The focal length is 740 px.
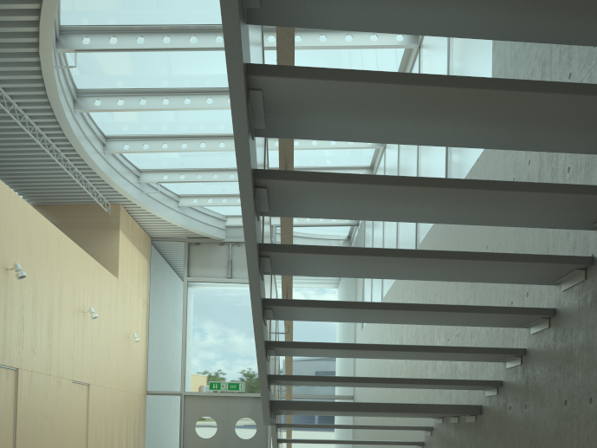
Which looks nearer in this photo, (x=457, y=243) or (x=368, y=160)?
(x=457, y=243)

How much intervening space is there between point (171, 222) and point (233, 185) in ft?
5.09

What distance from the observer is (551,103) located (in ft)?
8.33

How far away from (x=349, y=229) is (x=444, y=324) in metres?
13.5

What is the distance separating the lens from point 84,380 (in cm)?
1177

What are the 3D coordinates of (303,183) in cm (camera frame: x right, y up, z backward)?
(2, 14, -292)

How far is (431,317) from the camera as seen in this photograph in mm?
3933

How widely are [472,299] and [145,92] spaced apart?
6796 mm

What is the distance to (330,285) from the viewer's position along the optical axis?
17.3 metres

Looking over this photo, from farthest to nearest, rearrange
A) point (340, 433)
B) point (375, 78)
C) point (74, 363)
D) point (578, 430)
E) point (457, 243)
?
point (340, 433), point (74, 363), point (457, 243), point (578, 430), point (375, 78)

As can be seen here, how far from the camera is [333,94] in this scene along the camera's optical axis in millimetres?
2562

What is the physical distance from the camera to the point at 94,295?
12.6m

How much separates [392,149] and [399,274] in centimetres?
821

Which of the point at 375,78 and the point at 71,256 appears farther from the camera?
the point at 71,256

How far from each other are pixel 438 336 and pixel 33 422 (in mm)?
5613

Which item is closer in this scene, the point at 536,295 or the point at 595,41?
the point at 595,41

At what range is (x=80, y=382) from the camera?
1161cm

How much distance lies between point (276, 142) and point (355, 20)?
10649 millimetres

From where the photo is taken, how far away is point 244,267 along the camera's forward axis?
1744cm

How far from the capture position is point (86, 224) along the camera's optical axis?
1456 centimetres

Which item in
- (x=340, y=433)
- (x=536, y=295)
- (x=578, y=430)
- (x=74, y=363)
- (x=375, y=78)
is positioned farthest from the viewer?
(x=340, y=433)

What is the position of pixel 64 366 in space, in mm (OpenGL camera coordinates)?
(-3410, -2058, -10821)

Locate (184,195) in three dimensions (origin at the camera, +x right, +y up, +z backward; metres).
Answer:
(-2.31, 0.52, -15.95)
